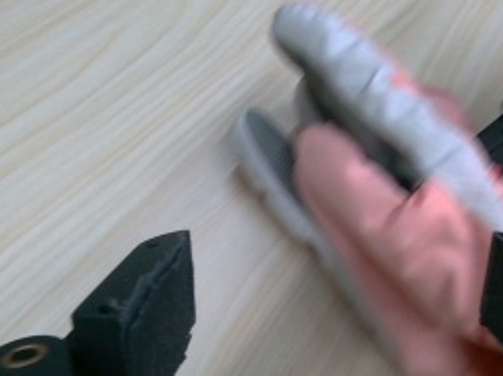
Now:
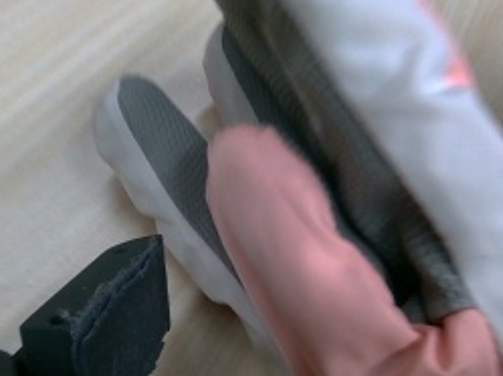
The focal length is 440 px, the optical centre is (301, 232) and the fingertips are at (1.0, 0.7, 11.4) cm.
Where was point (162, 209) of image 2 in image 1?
[269, 184]
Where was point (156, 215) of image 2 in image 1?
[266, 189]
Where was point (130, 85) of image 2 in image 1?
[253, 111]
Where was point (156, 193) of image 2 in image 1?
[266, 174]
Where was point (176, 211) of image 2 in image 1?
[279, 186]
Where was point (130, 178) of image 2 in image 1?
[251, 167]
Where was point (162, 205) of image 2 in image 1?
[269, 181]
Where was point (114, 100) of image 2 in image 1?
[241, 122]
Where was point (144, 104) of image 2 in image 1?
[259, 124]
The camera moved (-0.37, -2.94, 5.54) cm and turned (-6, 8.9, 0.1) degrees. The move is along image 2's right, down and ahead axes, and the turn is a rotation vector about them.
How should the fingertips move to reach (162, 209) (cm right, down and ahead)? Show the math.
In image 1: (269, 184)
Lens distortion: small
With the camera's turn undone = (269, 184) rotated by (6, -8.9, -0.1) degrees = (198, 135)
Disparity in y = 135 − 209 = -74 px
Pixels from centre = 135 − 232 = -97 px
Depth = (focal length × move down − pixels from centre × move ahead) ÷ disparity = (440 × (-2.94) − (-97) × 5.54) ÷ (-74) = (-1293.6 − (-537.38)) ÷ (-74) = -756.22 ÷ (-74) = 10.2 cm
Right of the camera = (x − centre x) × depth ÷ focal length = (162 − 301) × 10.2 ÷ 440 = -3.2 cm
Down from the camera = (y − centre y) × depth ÷ focal length = (209 − 232) × 10.2 ÷ 440 = -0.5 cm
From the fingertips = (right, down, depth) − fingertips = (-3.2, -0.5, 10.2) − (1.0, 0.7, 11.4) = (-4.2, -1.2, -1.2) cm
Would the fingertips close on that exact spot? maybe
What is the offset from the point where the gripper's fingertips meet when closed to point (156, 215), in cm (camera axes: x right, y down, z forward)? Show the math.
In image 1: (266, 189)
Lens distortion: small
With the camera's turn undone = (266, 189) rotated by (6, -8.9, -0.1) degrees = (194, 140)
Disparity in y = 140 − 215 = -75 px
Pixels from centre = 140 − 232 = -92 px
Depth = (focal length × move down − pixels from centre × move ahead) ÷ disparity = (440 × (-2.94) − (-92) × 5.54) ÷ (-75) = (-1293.6 − (-509.68)) ÷ (-75) = -783.92 ÷ (-75) = 10.5 cm
Right of the camera = (x − centre x) × depth ÷ focal length = (156 − 301) × 10.5 ÷ 440 = -3.5 cm
Down from the camera = (y − centre y) × depth ÷ focal length = (215 − 232) × 10.5 ÷ 440 = -0.4 cm
From the fingertips = (right, down, depth) − fingertips = (-3.5, -0.4, 10.5) − (1.0, 0.7, 11.4) = (-4.5, -1.1, -0.9) cm
Would the fingertips close on that exact spot? maybe
